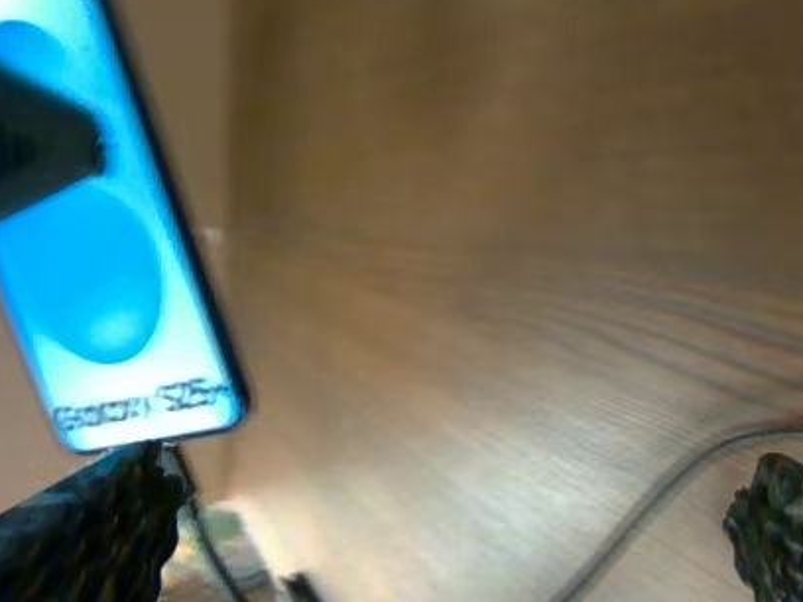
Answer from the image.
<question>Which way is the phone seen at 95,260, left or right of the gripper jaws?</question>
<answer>left</answer>
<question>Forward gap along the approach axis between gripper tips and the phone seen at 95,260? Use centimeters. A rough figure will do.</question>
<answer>9 cm</answer>
